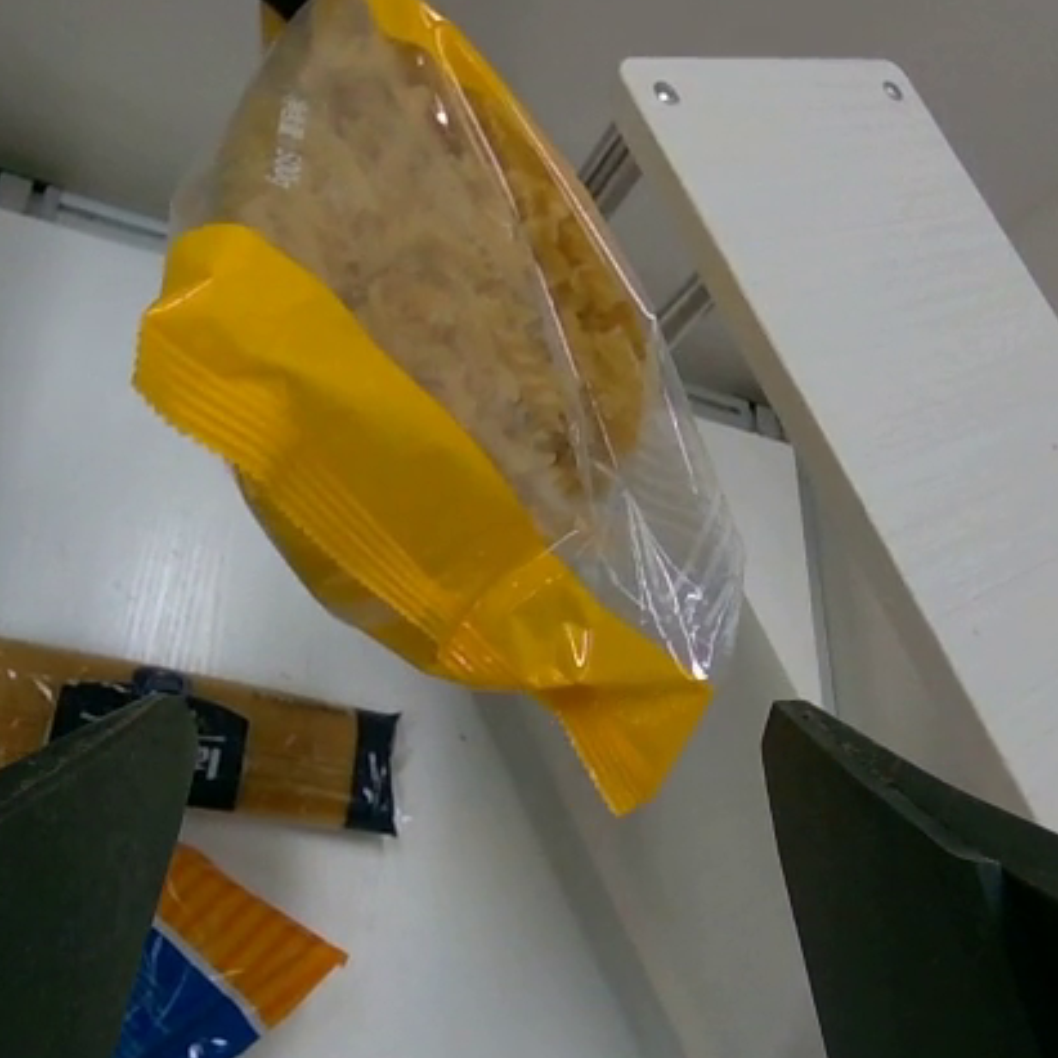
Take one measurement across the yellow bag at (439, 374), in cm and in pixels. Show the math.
Physical size ≈ 16.2 cm
Edges: (229, 129), (710, 690)
Size in the image = √((710 − 229)² + (690 − 129)²) = 739 px
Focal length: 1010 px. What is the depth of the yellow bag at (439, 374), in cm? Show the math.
Distance from the camera = focal length × physical size / size in the image = 1010 × 16.2 / 739 = 22.1 cm
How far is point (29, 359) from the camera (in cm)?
63.4
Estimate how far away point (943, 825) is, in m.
0.09
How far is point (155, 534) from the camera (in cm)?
62.7
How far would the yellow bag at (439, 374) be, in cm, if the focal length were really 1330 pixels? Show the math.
Distance from the camera = focal length × physical size / size in the image = 1330 × 16.2 / 739 = 29.2 cm
